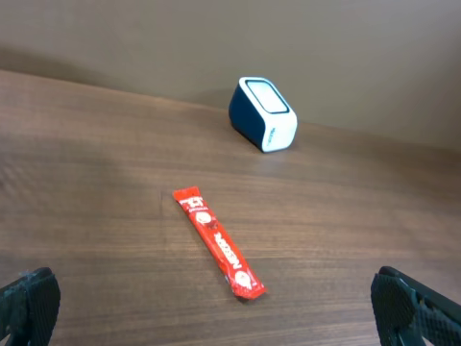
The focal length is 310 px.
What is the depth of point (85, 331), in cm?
22.7
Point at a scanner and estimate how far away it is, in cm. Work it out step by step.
Pixel: (263, 113)
Edges: (235, 88), (290, 143)
Size in the image = √((290 − 235)² + (143 − 88)²) = 78 px
Actual size ≈ 14.0 cm
Distance = focal length × actual size ÷ size in the image = 310 × 14.0 ÷ 78 = 55.6 cm
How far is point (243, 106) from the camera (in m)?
0.542
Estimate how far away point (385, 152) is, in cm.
72.4
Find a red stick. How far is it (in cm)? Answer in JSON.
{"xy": [218, 255], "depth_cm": 31.3}
